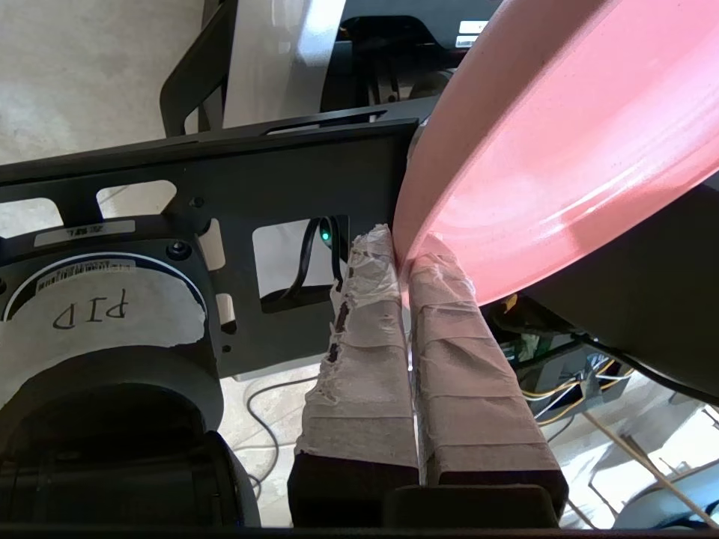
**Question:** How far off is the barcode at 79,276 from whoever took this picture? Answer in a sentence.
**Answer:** The estimated depth of the barcode at 79,276 from the camera is 20.0 cm.

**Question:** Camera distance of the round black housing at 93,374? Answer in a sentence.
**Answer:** The round black housing at 93,374 has a depth from the camera of 15.6 cm.

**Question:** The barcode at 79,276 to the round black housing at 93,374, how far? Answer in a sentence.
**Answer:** Going straight from the barcode at 79,276 to the round black housing at 93,374 covers 6.1 cm.

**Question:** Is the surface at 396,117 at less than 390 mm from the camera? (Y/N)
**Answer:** Y

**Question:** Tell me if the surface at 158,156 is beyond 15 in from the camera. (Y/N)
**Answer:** N

